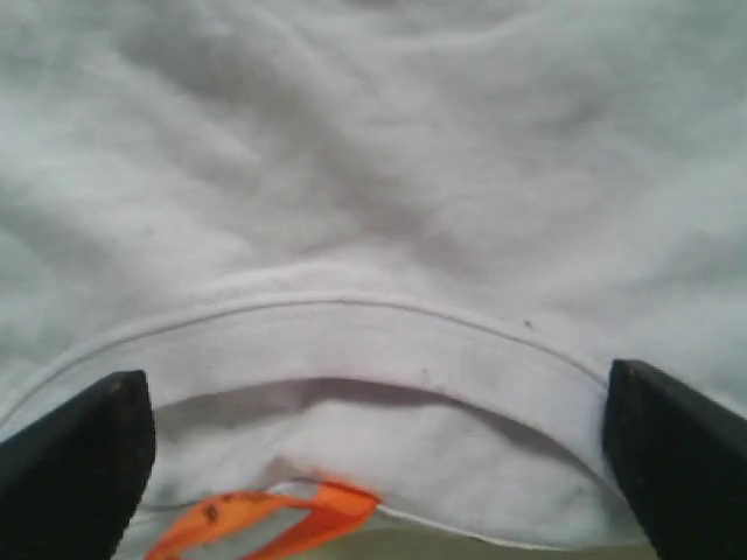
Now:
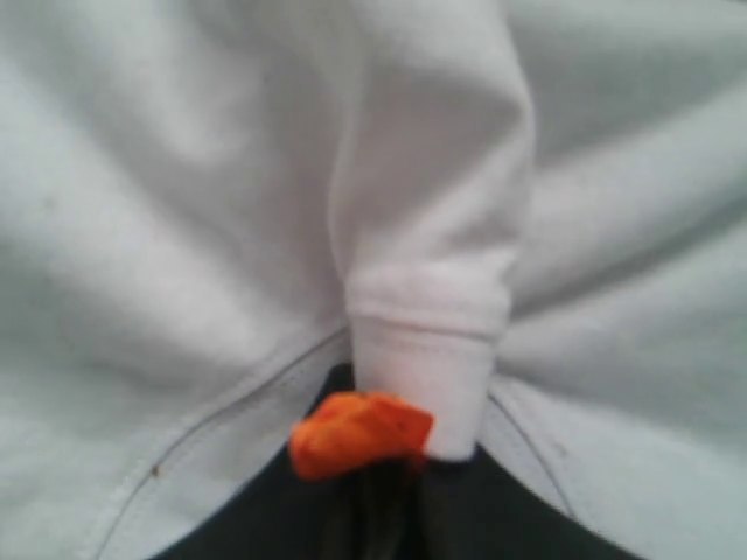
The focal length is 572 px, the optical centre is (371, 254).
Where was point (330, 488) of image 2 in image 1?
on the gripper
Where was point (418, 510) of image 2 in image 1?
on the gripper
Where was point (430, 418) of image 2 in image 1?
moved
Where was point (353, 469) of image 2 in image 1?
on the gripper
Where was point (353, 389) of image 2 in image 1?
on the gripper
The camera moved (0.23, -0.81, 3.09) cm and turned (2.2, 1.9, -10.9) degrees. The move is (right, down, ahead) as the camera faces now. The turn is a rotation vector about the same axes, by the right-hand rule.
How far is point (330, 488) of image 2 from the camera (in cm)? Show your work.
In image 1: it moves with the camera, so can't triangulate
Depth ≈ 7.3 cm
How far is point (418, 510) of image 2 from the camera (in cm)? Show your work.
In image 1: it moves with the camera, so can't triangulate
Depth ≈ 6.8 cm
